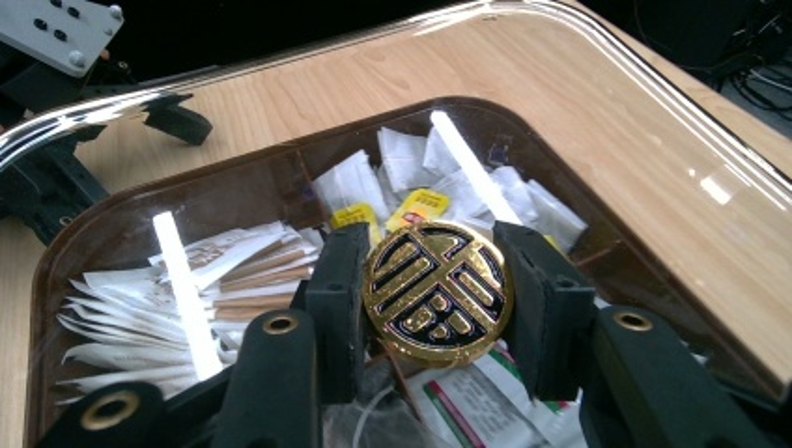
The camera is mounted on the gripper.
Edge to edge, the round gold disc spans 3.1 cm.
